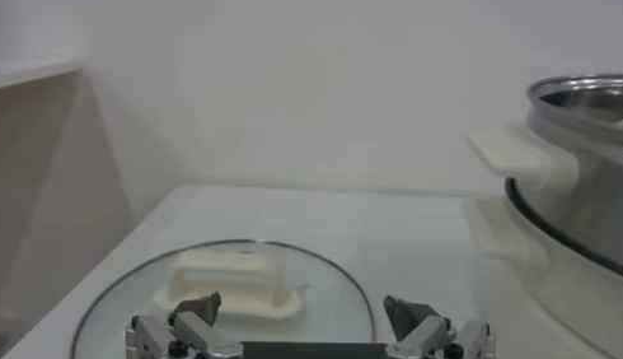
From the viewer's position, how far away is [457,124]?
0.633m

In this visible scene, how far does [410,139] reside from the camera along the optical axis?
64.9cm

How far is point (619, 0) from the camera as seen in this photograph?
54.9 cm

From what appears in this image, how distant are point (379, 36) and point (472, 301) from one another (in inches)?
14.79

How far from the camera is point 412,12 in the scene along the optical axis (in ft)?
1.933

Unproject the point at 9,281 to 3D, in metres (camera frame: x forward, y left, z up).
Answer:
(0.863, 0.661, -0.223)

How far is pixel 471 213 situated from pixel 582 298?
0.316 ft

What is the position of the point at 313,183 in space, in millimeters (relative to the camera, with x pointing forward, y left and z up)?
(690, -2, -8)

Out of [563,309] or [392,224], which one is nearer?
[563,309]

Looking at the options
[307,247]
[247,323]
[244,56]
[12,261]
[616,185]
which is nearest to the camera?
[616,185]

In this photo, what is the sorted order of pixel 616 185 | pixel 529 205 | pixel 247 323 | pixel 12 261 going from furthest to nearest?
pixel 12 261
pixel 247 323
pixel 529 205
pixel 616 185

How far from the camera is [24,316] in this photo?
2.936 ft

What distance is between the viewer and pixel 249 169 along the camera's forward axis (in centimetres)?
69.8

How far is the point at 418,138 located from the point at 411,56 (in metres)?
0.119

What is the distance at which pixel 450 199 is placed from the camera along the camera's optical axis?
63.8 centimetres

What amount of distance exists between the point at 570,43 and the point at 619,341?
1.545ft

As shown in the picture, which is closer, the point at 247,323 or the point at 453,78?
the point at 247,323

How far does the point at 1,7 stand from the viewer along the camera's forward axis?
65.3 centimetres

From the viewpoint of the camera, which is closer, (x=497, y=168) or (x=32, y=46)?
(x=497, y=168)

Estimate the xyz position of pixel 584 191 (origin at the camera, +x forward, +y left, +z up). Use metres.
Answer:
(0.234, -0.148, -0.007)

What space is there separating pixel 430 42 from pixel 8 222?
85.0 cm

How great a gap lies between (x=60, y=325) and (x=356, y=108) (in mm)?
474

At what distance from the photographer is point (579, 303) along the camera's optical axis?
0.249 metres
